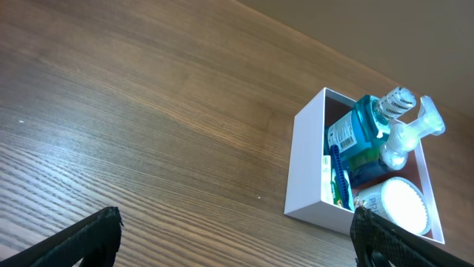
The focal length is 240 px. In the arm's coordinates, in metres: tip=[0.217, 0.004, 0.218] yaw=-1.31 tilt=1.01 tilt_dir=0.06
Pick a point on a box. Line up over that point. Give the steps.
Box: at (306, 207)
Going straight down, the gripper lands at: (174, 253)
Error right in the image ≈ 0.155 m
Error up in the image ≈ 0.055 m
Image right, in the arm's axes = (cos(yaw), sin(yaw)) = (cos(-1.31), sin(-1.31)) = (0.258, -0.966)
Image up, in the arm's axes = (-sin(yaw), cos(yaw)) = (0.966, 0.258)
Move = error right * image right + error up * image up = 0.155 * (0.258, -0.966) + 0.055 * (0.966, 0.258) = (0.093, -0.136) m
New position = tip + move = (0.217, 0.004) + (0.093, -0.136) = (0.310, -0.132) m
Distance to move = sqrt(0.093^2 + (-0.136)^2) = 0.165 m
Lined up already (within 0.02 m)? 0.165 >= 0.02, so no
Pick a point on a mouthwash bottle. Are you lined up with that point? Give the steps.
Mouthwash bottle: at (359, 132)
Going straight down, the gripper lands at: (174, 253)
Error right in the image ≈ 0.228 m
Error up in the image ≈ 0.156 m
Image right, in the arm's axes = (cos(yaw), sin(yaw)) = (cos(-1.31), sin(-1.31)) = (0.258, -0.966)
Image up, in the arm's axes = (-sin(yaw), cos(yaw)) = (0.966, 0.258)
Move = error right * image right + error up * image up = 0.228 * (0.258, -0.966) + 0.156 * (0.966, 0.258) = (0.210, -0.180) m
New position = tip + move = (0.217, 0.004) + (0.210, -0.180) = (0.427, -0.176) m
Distance to move = sqrt(0.210^2 + (-0.180)^2) = 0.277 m
Lined up (within 0.02 m)? 0.277 >= 0.02, so no
